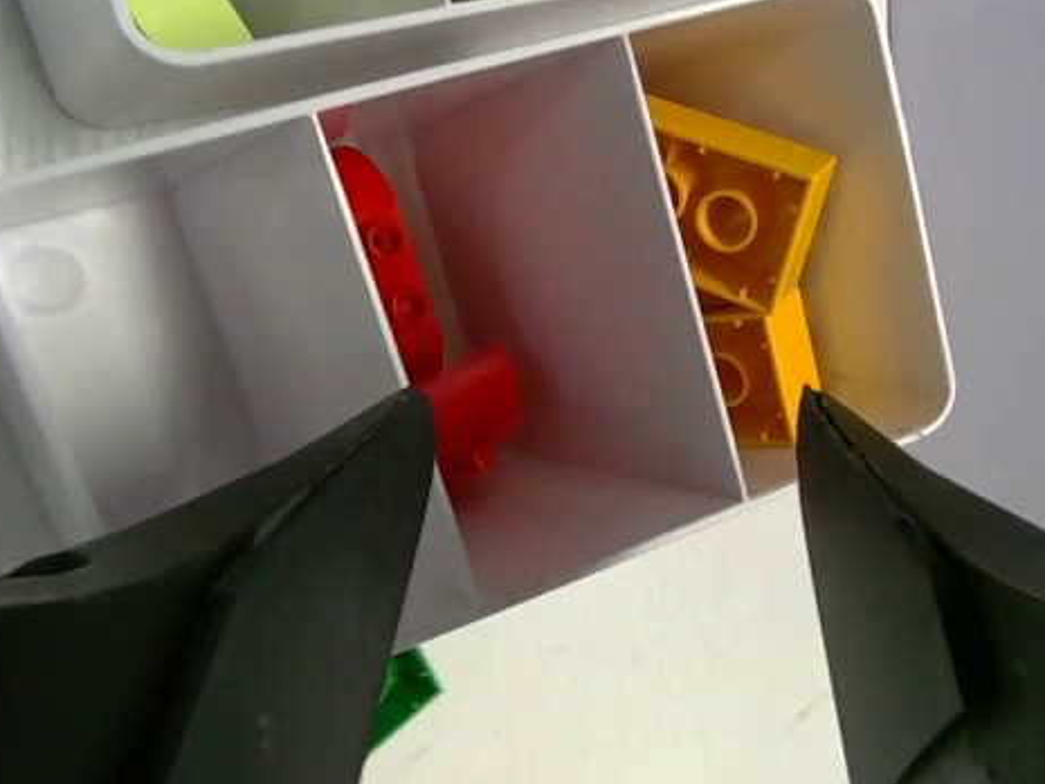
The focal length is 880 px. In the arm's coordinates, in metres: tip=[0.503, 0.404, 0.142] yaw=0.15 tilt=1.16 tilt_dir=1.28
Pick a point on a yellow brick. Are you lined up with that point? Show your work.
Yellow brick: pixel (747, 187)
Spot straight below the gripper: (323, 399)
Error right in the picture ≈ 0.036 m
Error up in the picture ≈ 0.044 m
Picture right, in the arm's axes = (cos(yaw), sin(yaw)) = (cos(0.15), sin(0.15)) = (0.989, 0.149)
Picture up, in the arm's axes = (-sin(yaw), cos(yaw)) = (-0.149, 0.989)
Move = error right × picture right + error up × picture up = 0.036 × (0.989, 0.149) + 0.044 × (-0.149, 0.989) = (0.029, 0.049) m
Target = tip + move = (0.503, 0.404) + (0.029, 0.049) = (0.532, 0.453) m
Distance to move = √(0.029² + 0.049²) = 0.057 m
Lined up (within 0.02 m)? 0.057 ≥ 0.02, so no
